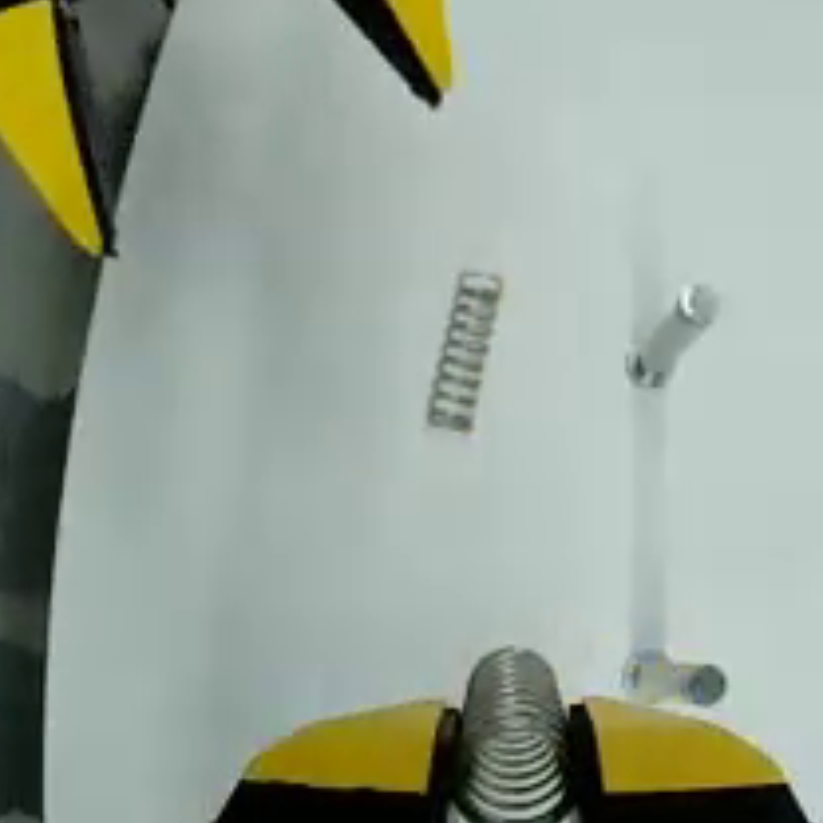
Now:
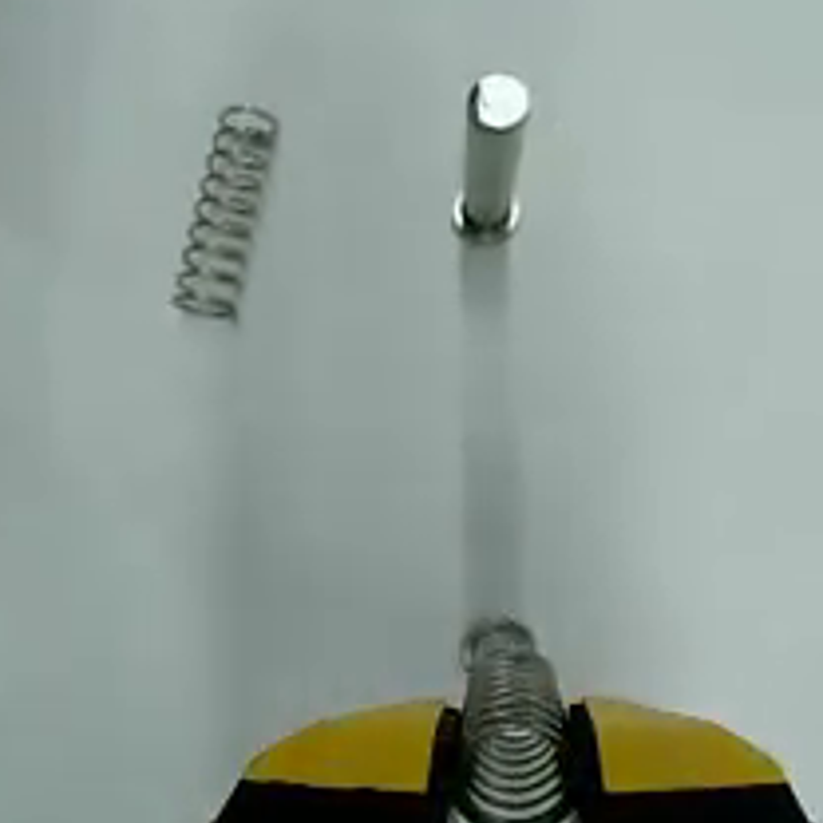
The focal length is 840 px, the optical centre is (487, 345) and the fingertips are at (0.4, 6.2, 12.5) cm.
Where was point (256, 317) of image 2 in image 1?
[482, 431]
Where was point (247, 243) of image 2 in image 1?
[479, 375]
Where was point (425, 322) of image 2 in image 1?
[601, 447]
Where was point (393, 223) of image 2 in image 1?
[584, 369]
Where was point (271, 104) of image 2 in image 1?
[498, 268]
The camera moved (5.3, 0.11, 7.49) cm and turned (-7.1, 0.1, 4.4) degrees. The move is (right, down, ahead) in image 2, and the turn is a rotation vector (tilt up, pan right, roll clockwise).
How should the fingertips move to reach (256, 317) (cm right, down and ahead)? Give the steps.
In image 1: (482, 431)
Lens distortion: small
With the camera's turn undone = (482, 431) rotated by (7.1, -0.1, -4.4) degrees = (483, 327)
Shift in x = 483 - 256 = 227 px
Pixels from centre = 483 - 487 = -4 px
Depth = (focal length × move right - pixels from centre × move ahead) / shift = (840 × 5.3 - (-4) × 7.49) / 227 = (4452 - (-29.96)) / 227 = 4481.96 / 227 = 19.7 cm
Right of the camera ≈ -5.6 cm
Down from the camera ≈ -0.7 cm
From the fingertips = (right, down, depth) - fingertips = (-5.6, -0.7, 19.7) - (0.4, 6.2, 12.5) = (-6.0, -6.9, 7.2) cm
Between the fingers? no
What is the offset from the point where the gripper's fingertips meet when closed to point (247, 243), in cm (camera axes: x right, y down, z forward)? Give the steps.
In image 1: (479, 375)
Lens distortion: small
With the camera's turn undone = (479, 375) rotated by (7.1, -0.1, -4.4) degrees = (476, 271)
Shift in x = 476 - 247 = 229 px
Pixels from centre = 476 - 487 = -11 px
Depth = (focal length × move right - pixels from centre × move ahead) / shift = (840 × 5.3 - (-11) × 7.49) / 229 = (4452 - (-82.39)) / 229 = 4534.39 / 229 = 19.8 cm
Right of the camera ≈ -5.9 cm
Down from the camera ≈ -2.5 cm
From the fingertips = (right, down, depth) - fingertips = (-5.9, -2.5, 19.8) - (0.4, 6.2, 12.5) = (-6.3, -8.7, 7.3) cm
Between the fingers? no
